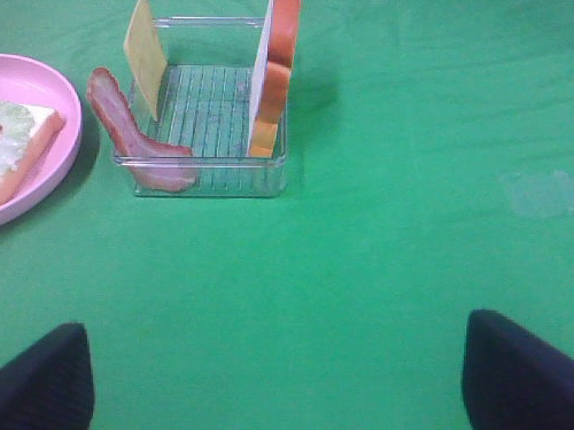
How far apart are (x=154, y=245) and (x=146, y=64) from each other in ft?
0.576

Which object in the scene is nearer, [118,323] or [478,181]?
[118,323]

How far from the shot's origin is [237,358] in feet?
1.227

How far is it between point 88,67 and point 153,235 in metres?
0.230

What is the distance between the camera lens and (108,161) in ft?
1.587

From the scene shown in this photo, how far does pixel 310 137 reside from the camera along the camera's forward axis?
1.666 ft

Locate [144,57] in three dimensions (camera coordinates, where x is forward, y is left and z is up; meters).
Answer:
(0.499, 0.125, 0.138)

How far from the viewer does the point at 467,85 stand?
1.824 feet

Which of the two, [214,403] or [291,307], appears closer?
[214,403]

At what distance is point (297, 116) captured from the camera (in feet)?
1.722

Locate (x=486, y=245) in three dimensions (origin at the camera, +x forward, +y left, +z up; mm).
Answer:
(436, -149, -23)

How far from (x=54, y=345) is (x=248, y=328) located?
29.0cm

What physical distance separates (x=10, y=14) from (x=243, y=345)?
1.564ft

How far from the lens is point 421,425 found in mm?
350

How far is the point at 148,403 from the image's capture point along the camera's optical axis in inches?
13.96

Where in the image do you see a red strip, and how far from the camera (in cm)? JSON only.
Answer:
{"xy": [122, 119], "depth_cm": 43.6}

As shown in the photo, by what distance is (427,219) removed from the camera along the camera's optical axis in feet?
1.478

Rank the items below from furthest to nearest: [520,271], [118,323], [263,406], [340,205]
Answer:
1. [340,205]
2. [520,271]
3. [118,323]
4. [263,406]
